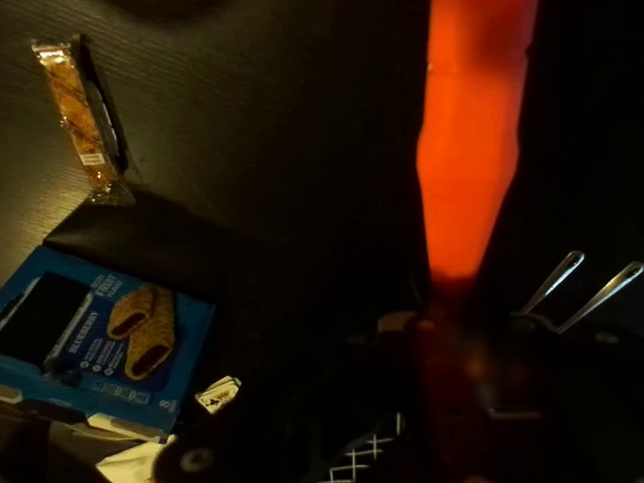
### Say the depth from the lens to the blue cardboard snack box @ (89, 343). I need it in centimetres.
50.5 cm

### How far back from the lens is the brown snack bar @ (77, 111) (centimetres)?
45.9 cm

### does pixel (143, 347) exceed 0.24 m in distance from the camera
yes

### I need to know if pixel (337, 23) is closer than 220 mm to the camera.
no

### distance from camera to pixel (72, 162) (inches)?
20.1 in

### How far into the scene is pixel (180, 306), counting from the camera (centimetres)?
57.3 cm

